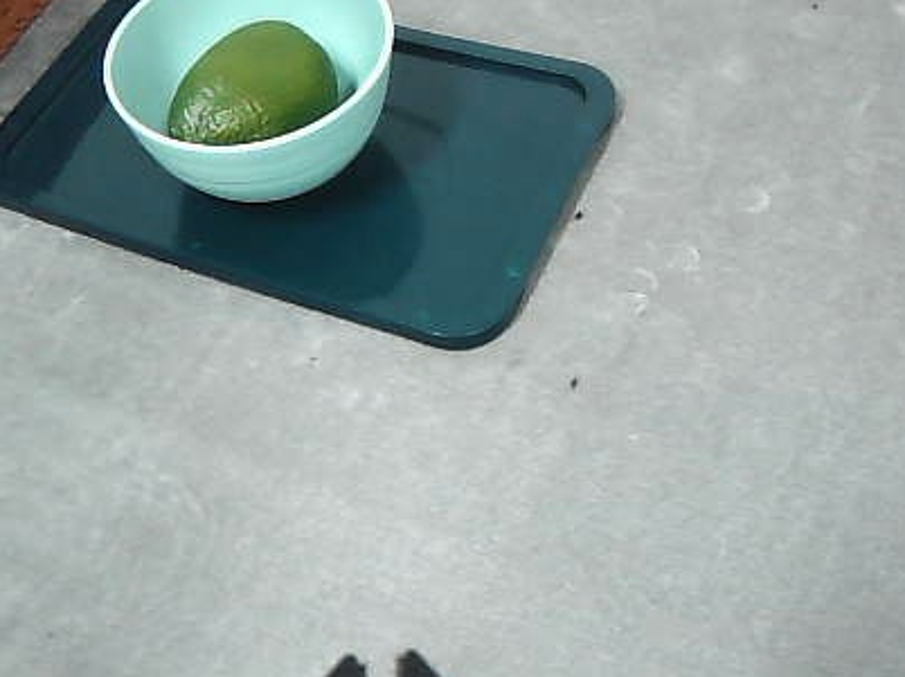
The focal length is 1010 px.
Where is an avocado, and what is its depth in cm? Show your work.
Position in the image: (251, 86)
Edges: (171, 106), (331, 61)
Span in pixels = √((331 − 171)² + (106 − 61)²) = 166 px
Real span ≈ 7.0 cm
Depth = focal length × real span ÷ span in pixels = 1010 × 7.0 ÷ 166 = 42.6 cm
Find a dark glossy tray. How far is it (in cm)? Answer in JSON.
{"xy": [505, 203], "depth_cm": 43.2}
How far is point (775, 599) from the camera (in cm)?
33.6
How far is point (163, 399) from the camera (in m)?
0.41
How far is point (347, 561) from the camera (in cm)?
36.0
